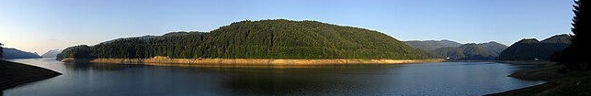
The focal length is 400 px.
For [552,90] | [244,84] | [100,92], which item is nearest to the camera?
[552,90]

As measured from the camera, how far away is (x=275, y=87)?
49.3m

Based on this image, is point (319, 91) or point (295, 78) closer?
point (319, 91)

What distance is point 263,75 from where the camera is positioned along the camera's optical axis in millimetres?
73280

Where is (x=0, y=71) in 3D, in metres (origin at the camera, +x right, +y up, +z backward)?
(-44.84, -3.63, -60.42)

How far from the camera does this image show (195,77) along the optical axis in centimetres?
6840

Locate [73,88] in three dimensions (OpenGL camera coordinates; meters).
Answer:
(-27.68, -5.05, -49.84)

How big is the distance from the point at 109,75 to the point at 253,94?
152 feet

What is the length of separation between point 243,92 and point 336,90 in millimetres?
10695

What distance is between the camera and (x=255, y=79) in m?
63.2

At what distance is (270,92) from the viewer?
142 ft

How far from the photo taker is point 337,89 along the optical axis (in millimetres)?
47149

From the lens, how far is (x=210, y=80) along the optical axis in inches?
2434

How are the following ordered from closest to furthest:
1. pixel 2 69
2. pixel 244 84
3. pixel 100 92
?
pixel 100 92 < pixel 244 84 < pixel 2 69

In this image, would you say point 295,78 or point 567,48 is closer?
point 567,48

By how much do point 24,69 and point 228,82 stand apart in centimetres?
4016

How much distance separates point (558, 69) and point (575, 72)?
49.2ft

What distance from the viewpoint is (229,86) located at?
2007 inches

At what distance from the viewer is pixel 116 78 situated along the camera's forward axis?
67734 millimetres

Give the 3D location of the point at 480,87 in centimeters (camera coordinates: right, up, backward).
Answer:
(2243, -480, -4926)

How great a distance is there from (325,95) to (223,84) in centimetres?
1780

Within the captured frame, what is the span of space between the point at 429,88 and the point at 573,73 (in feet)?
48.5
